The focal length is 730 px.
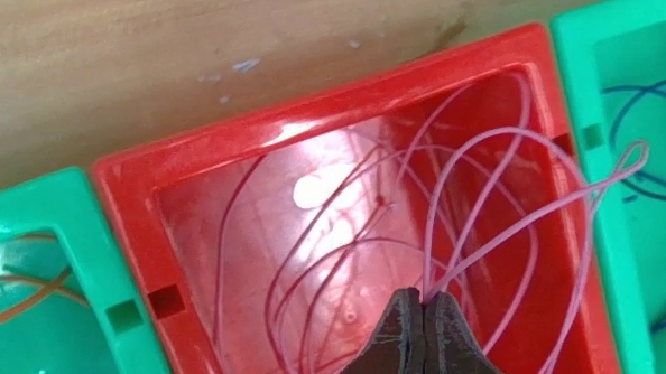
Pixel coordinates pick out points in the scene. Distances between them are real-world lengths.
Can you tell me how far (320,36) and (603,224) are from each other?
0.379 feet

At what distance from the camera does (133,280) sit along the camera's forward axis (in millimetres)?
170

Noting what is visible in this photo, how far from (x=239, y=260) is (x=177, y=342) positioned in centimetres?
8.2

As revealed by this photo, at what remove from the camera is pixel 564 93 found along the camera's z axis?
0.197m

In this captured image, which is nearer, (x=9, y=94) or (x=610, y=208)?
(x=610, y=208)

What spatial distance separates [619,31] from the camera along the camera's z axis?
0.642 feet

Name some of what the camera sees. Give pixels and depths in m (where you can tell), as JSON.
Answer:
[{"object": "thin pink cable", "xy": [519, 226]}, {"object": "red bin", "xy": [142, 252], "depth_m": 0.169}]

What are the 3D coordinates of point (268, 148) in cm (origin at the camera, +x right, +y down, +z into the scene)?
(-1.4, -0.9, 17.4)

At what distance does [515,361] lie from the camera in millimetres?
248

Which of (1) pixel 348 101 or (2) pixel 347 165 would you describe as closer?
(1) pixel 348 101

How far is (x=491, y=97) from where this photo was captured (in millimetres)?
209

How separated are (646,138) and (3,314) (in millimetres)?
250

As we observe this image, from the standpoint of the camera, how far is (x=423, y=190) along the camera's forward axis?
0.270 meters

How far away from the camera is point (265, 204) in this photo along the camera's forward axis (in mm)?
255

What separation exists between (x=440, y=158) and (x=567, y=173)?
0.212 ft

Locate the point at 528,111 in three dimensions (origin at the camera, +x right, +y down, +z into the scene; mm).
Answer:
(54, -21, 196)

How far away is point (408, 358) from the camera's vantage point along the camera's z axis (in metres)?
0.104

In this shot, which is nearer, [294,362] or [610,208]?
[610,208]
